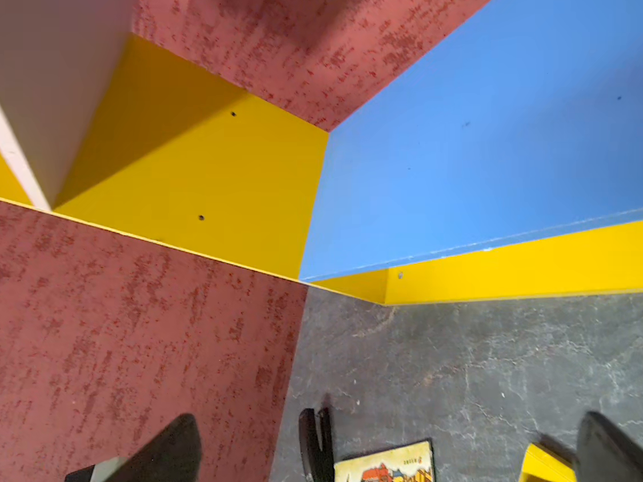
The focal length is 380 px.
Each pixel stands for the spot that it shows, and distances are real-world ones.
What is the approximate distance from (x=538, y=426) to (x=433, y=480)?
13.7 cm

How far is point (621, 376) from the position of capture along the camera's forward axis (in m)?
0.262

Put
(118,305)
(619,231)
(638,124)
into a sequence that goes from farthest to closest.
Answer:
(118,305) → (619,231) → (638,124)

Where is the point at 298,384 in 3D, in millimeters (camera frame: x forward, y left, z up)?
(743, 36, -245)

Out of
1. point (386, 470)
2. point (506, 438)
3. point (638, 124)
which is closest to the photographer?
point (638, 124)

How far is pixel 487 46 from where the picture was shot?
0.904 ft

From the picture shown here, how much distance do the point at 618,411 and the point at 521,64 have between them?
24.6 centimetres

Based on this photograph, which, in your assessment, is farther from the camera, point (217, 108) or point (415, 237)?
point (217, 108)

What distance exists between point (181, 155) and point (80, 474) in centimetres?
29.0

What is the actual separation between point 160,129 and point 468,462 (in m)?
0.456

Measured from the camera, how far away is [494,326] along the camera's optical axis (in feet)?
1.240

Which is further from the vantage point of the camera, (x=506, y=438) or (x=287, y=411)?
(x=287, y=411)

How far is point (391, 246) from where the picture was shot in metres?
0.328

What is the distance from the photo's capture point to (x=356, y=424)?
54.8 cm

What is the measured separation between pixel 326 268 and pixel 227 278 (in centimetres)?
42.8

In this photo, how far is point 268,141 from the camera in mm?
503

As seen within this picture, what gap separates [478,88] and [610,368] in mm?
227

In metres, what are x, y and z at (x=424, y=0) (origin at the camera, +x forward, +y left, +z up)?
(0.418, -0.120, 0.261)

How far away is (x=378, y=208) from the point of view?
365mm

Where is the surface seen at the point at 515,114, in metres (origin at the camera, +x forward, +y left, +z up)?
(0.231, -0.127, 0.078)

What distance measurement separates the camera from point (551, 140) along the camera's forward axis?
7.91 inches

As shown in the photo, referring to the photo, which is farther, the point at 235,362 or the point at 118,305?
the point at 235,362

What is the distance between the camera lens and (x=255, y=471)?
2.572 ft
